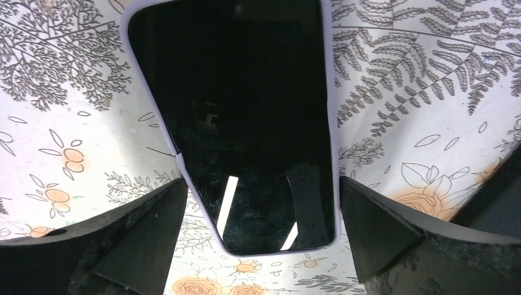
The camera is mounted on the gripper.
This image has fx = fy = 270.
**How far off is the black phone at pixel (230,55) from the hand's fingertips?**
7.3 centimeters in a straight line.

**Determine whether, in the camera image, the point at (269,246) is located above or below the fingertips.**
In the camera image, the point at (269,246) is below the fingertips.

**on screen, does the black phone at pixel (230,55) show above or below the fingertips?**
The black phone at pixel (230,55) appears above the fingertips in the picture.

